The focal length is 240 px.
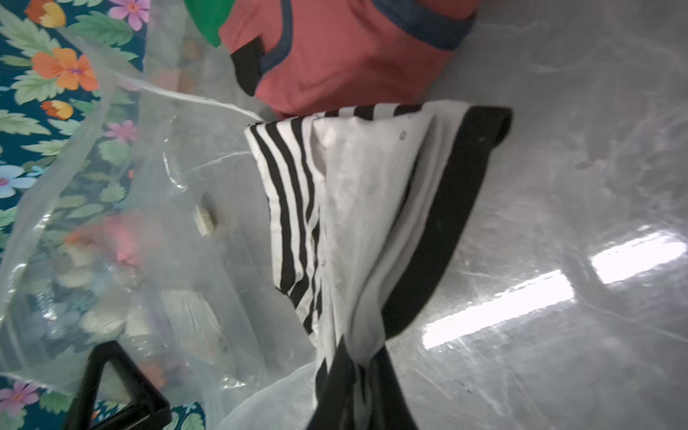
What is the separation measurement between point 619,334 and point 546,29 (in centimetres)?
16.7

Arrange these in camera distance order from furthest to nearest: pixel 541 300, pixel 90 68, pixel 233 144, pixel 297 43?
pixel 90 68
pixel 233 144
pixel 297 43
pixel 541 300

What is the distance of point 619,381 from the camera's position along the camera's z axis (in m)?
0.145

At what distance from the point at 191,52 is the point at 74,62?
0.669 feet

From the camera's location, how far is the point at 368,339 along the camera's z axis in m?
0.075

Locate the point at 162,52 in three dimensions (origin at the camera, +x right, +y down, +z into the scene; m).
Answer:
(-0.297, -0.228, 0.375)

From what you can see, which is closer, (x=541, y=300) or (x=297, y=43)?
(x=541, y=300)

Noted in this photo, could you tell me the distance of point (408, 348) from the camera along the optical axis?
22.8 cm

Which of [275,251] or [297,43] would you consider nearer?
[297,43]

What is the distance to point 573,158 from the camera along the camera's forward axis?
135mm

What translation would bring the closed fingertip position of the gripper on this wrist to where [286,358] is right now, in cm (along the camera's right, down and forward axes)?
(-9.9, 15.5, 26.1)

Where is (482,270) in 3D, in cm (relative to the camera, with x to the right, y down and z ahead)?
(9.4, 4.1, 17.5)

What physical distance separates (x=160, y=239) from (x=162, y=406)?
44.8 centimetres

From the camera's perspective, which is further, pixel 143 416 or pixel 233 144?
pixel 233 144

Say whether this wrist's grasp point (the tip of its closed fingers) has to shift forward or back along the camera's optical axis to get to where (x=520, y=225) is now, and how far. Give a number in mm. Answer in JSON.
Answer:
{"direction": "forward", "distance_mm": 61}

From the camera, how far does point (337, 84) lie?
0.595 ft

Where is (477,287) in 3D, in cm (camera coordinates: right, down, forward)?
(9.3, 5.4, 18.0)

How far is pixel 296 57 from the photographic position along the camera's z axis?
195 millimetres

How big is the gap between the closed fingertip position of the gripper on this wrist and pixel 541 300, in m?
0.139

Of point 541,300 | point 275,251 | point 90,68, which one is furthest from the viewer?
point 90,68

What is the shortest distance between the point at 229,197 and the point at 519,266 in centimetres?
34.8

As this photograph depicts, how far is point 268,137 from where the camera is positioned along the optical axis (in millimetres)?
203

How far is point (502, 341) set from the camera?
0.178 metres

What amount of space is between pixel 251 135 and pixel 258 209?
0.382 ft

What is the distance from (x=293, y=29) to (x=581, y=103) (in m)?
0.198

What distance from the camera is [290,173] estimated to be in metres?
0.199

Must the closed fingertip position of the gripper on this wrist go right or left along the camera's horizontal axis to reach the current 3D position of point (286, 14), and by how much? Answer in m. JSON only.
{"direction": "left", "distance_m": 0.053}
